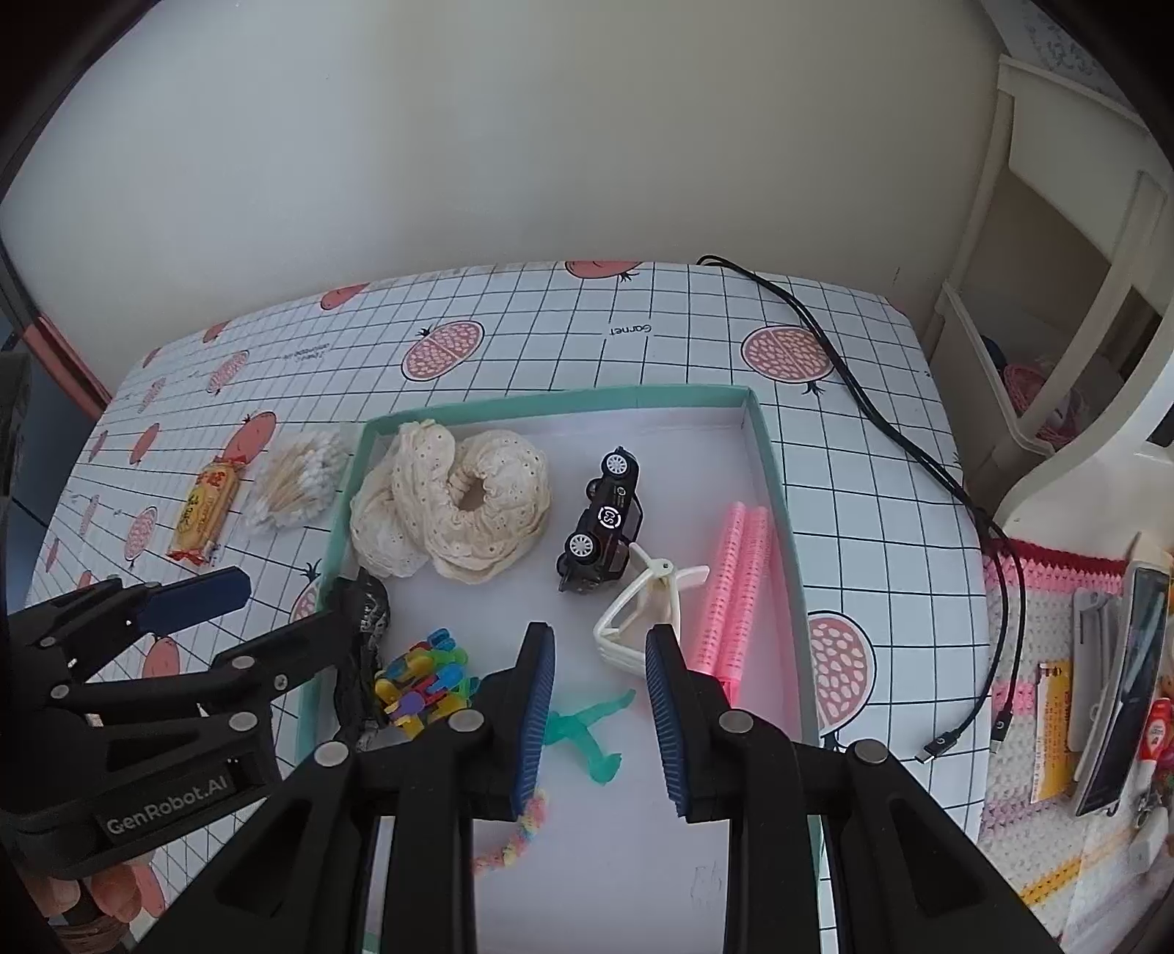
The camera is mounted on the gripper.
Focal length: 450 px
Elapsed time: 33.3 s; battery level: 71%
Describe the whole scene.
A table with a white grid and fruit-patterned cover stands against a pale wall, holding a shallow green-rimmed box of small items such as a toy vehicle, a cream scrunchie and colorful plastic pieces. A wrapped snack and a bag of cotton swabs lie to the left of the box, and black cables run down the right side of the table. Black gripper arms reach in from the bottom and left, and a white chair-like piece of furniture is on the right.

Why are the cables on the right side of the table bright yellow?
They aren't yellow; they're black.

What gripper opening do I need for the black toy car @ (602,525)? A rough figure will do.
3 cm

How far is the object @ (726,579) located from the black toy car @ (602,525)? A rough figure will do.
6 cm

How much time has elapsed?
The elapsed time is 33.3 s.

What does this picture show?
Black gripper jaws are held over a shallow box of small assorted items on a table with a fruit-patterned cover.

